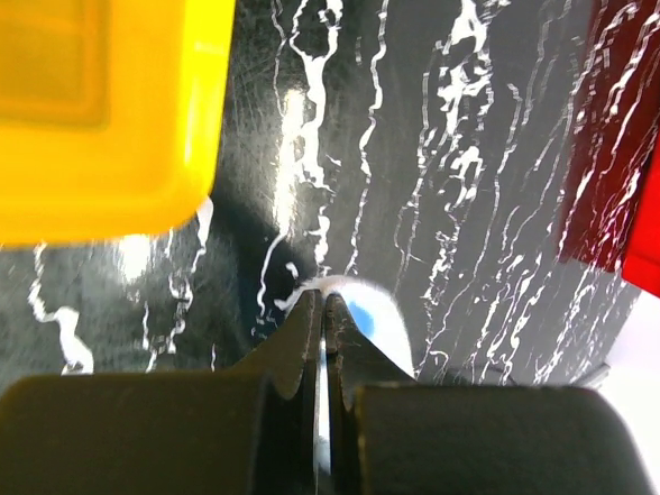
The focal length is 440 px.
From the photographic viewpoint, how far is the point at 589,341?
672 mm

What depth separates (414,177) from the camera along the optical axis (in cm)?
26.7

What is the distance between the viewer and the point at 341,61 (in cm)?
20.2

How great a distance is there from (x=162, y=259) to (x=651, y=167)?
53.0 cm

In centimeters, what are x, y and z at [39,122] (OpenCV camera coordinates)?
(-9.4, -4.0, 14.0)

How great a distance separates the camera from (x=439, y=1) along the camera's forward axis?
220mm

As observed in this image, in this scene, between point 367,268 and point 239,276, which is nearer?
point 239,276

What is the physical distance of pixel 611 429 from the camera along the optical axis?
3.1 cm

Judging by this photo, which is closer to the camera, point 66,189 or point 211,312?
point 66,189

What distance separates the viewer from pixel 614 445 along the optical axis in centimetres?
3.1

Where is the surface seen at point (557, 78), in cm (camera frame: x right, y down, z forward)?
(16.2, -12.1, 30.9)

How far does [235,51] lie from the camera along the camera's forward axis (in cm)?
17.2

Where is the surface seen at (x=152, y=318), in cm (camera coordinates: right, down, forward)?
(-8.3, 3.3, 20.3)

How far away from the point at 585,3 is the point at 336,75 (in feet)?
0.68

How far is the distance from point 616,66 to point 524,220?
14.3 centimetres

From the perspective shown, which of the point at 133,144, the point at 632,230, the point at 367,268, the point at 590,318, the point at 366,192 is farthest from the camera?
the point at 590,318

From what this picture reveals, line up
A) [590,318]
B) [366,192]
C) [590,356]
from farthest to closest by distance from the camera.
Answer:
[590,356]
[590,318]
[366,192]

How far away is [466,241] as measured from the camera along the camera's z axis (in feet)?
1.09

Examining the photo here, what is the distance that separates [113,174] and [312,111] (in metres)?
0.11

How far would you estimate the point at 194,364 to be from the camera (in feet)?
0.75

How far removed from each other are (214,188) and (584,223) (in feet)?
1.35

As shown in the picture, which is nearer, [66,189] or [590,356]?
[66,189]

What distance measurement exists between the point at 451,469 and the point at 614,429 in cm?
1.3
